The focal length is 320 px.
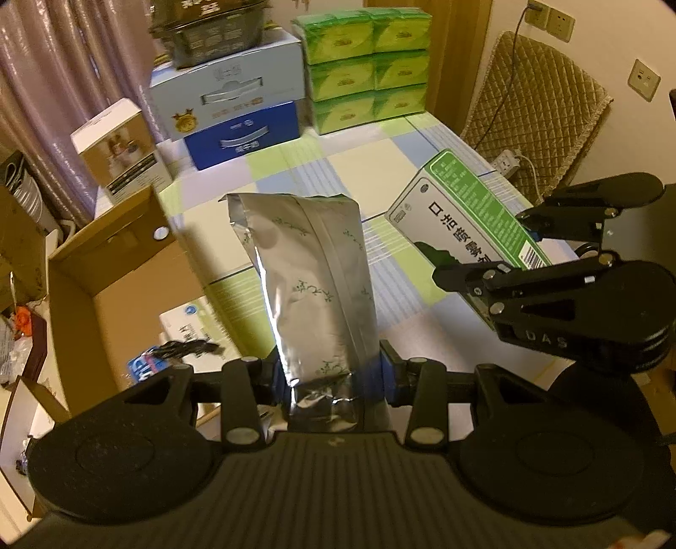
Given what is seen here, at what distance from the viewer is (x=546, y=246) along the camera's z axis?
1.541ft

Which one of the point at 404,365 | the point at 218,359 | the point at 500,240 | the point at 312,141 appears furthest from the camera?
the point at 312,141

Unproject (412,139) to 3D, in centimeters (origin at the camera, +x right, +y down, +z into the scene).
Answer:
(16.7, -28.6, 62.4)

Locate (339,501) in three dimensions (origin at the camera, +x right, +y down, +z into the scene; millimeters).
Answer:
(1, 39, 44)

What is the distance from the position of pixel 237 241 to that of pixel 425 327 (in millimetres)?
329

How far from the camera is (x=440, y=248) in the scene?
0.177m

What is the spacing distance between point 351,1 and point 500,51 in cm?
51.0

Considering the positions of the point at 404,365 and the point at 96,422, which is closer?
the point at 96,422

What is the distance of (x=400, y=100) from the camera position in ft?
2.048

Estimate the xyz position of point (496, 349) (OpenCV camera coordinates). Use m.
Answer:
(0.224, 0.106, 0.387)

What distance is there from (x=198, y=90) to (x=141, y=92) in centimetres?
110.3

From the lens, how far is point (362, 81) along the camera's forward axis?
1.824ft

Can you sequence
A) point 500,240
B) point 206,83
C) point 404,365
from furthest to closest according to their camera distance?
point 206,83
point 500,240
point 404,365

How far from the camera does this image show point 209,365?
0.349 metres

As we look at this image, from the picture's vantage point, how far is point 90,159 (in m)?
0.399

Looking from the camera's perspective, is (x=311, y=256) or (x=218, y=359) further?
(x=218, y=359)

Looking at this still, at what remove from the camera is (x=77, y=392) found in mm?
267

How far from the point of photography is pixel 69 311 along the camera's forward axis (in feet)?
1.125

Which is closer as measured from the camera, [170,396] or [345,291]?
[170,396]

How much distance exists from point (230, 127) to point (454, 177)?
1.718ft

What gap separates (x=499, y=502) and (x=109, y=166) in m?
0.634

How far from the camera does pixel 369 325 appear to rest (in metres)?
0.118

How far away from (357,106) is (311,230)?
0.596 meters
